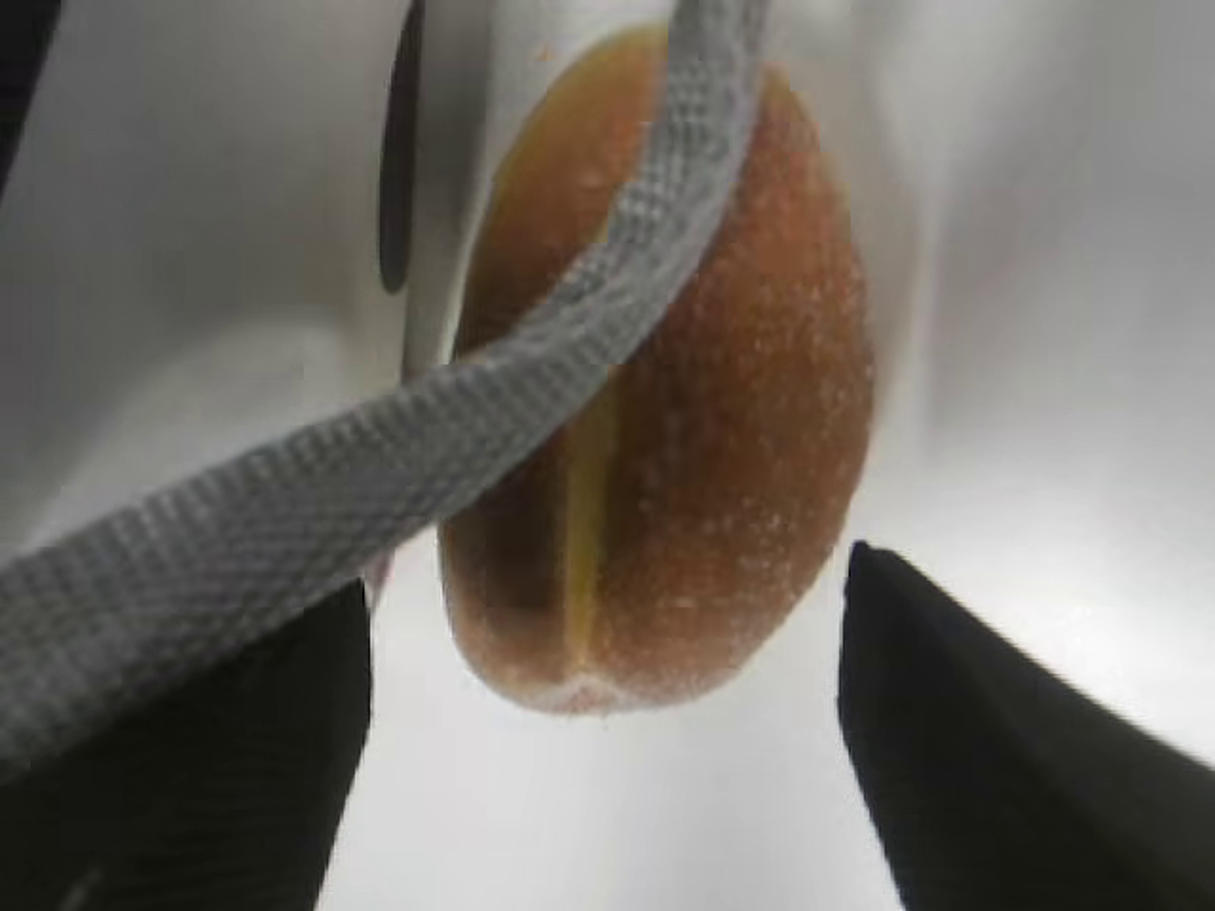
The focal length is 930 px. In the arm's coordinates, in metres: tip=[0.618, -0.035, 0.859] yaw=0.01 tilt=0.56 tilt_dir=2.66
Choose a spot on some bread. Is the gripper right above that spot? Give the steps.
Bread: pixel (722, 380)
Going straight down, the gripper lands at: (660, 573)
Offset right in the picture ≈ 0.007 m
Offset up in the picture ≈ 0.029 m
Picture right, in the arm's axes = (cos(yaw), sin(yaw)) = (cos(0.01), sin(0.01)) = (1.000, 0.010)
Picture up, in the arm's axes = (-sin(yaw), cos(yaw)) = (-0.010, 1.000)
Move = offset right × picture right + offset up × picture up = 0.007 × (1.000, 0.010) + 0.029 × (-0.010, 1.000) = (0.007, 0.029) m
New position = tip + move = (0.618, -0.035) + (0.007, 0.029) = (0.625, -0.006) m
Distance to move = √(0.007² + 0.029²) = 0.030 m
Lined up (within 0.02 m)? 0.030 ≥ 0.02, so no
